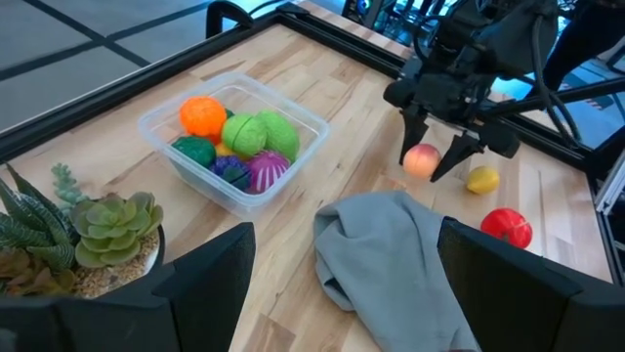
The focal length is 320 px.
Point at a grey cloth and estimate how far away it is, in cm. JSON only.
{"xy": [381, 273], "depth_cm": 32.0}
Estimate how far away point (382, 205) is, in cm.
36.9
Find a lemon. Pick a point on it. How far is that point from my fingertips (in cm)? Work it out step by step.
Where the fingertips would meet: at (344, 234), depth ≈ 11.0 cm
Lemon: at (482, 180), depth ≈ 47.6 cm
Ahead = object depth - fingertip depth = 47.6 - 11.0 = 36.6 cm
Right of the fingertips ≈ 24.3 cm
Down from the fingertips ≈ -1.7 cm
Distance = √(ahead² + right² + down²) = √(36.6² + 24.3² + (-1.7)²) = 44.0 cm
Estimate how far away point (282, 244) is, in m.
0.357
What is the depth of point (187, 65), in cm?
52.4
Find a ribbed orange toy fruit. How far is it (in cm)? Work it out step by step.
Location: (202, 110)
Edge pixels: (180, 111), (223, 123)
Size in the image = √((223 - 180)² + (123 - 111)²) = 45 px
Physical size ≈ 5.1 cm
Distance from the camera = focal length · physical size / size in the image = 320 · 5.1 / 45 = 36.3 cm
